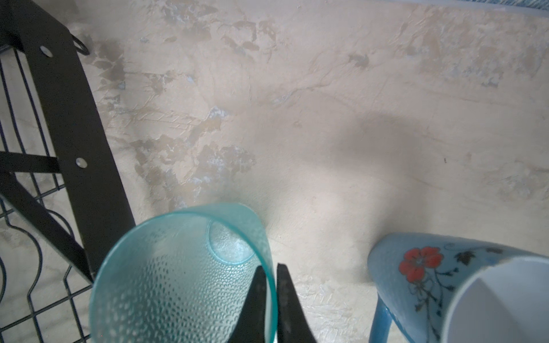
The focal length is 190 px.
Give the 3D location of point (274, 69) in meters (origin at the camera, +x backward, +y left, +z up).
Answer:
(-0.211, -0.003, 0.102)

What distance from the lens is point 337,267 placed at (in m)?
0.193

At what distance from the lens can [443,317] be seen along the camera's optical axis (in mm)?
91

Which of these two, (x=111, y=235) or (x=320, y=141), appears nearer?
(x=111, y=235)

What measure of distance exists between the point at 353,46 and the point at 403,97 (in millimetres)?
75

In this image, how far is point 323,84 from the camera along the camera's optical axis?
209mm

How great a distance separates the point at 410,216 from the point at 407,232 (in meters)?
0.015

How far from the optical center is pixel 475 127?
0.662ft

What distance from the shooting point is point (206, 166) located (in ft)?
0.670

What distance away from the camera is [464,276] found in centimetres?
9.3

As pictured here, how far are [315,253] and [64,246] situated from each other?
195mm

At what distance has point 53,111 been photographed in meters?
0.147

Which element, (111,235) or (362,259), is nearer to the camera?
(111,235)

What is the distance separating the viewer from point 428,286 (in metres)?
0.104

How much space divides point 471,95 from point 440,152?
6.7 cm

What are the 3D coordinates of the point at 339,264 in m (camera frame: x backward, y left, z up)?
(-0.193, -0.068, -0.088)

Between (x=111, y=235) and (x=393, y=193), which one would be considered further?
(x=393, y=193)
